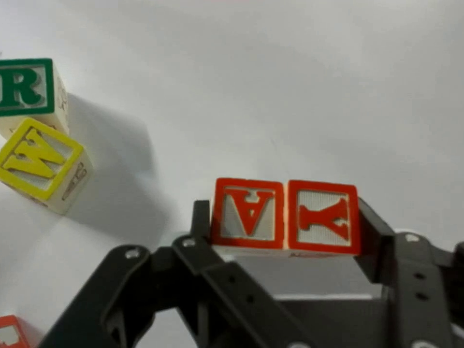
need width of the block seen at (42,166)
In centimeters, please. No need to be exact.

4 cm

